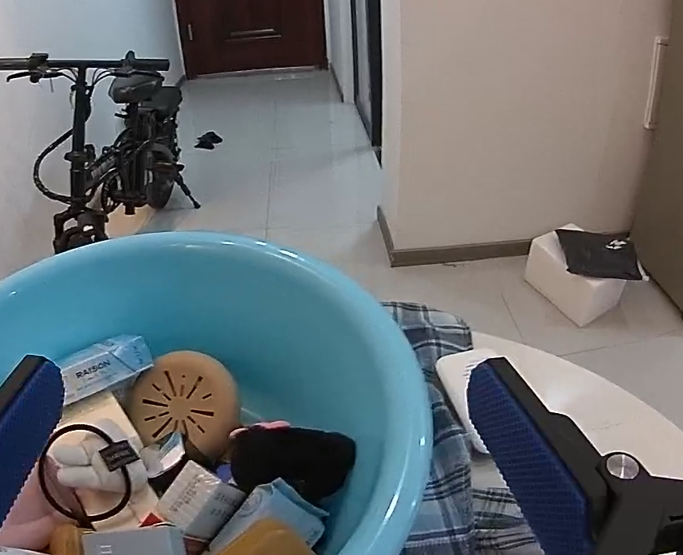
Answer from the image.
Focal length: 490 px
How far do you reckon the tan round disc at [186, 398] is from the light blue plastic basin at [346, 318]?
About 0.12 meters.
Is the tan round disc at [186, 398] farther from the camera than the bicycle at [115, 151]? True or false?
false
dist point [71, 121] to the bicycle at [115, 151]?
Close to 0.54 meters.
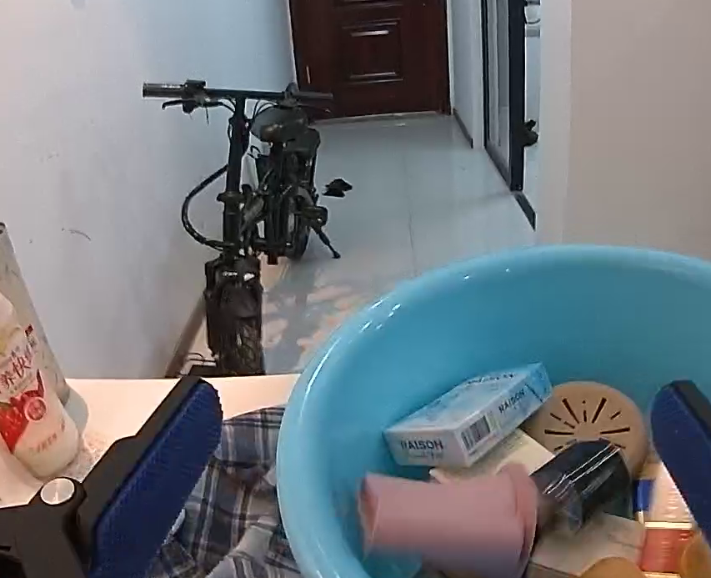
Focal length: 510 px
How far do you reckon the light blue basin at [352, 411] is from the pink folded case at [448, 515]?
About 0.08 meters.
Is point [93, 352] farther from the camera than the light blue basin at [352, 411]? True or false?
true
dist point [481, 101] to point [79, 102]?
Close to 2.45 meters.
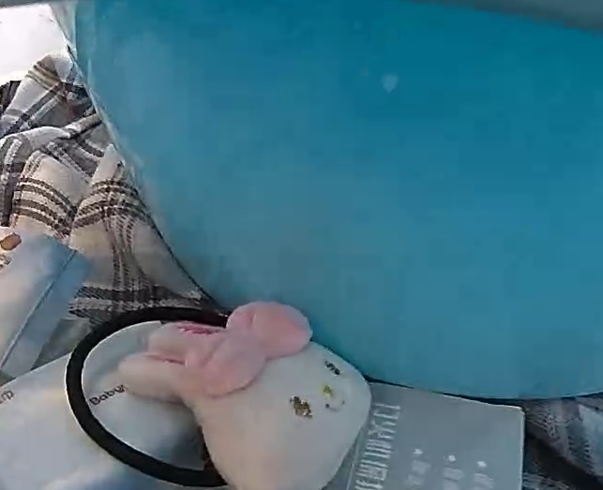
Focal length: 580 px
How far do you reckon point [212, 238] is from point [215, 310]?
About 0.04 meters.
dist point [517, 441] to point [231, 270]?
Close to 0.08 meters.
